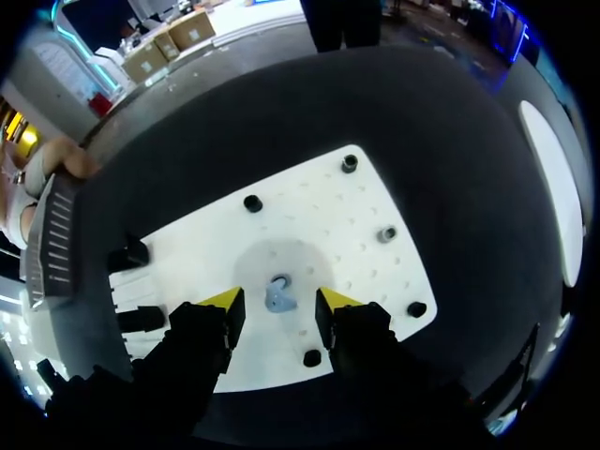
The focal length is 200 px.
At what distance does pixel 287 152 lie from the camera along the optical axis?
0.167 m

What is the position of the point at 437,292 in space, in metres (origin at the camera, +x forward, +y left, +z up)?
(0.114, -0.116, -0.058)

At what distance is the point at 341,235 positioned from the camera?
0.441 ft

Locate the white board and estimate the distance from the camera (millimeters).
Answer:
(320, 212), 141 millimeters

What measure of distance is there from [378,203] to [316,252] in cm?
5.8

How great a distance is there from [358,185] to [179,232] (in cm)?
15.3

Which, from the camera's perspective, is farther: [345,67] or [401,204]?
[345,67]

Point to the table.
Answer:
(449,122)

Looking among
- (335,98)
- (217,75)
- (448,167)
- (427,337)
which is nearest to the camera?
(427,337)

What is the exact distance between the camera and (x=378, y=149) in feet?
0.509

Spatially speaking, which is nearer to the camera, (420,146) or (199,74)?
(420,146)

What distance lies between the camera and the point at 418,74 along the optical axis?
180 mm

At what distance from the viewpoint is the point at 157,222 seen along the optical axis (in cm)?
16.8

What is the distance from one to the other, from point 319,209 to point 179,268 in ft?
0.405

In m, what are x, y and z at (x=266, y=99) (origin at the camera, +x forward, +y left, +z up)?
(0.193, 0.024, 0.133)

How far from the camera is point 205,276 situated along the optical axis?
14.1cm

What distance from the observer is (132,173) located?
0.651 ft

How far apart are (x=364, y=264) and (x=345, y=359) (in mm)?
75

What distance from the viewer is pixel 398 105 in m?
0.167
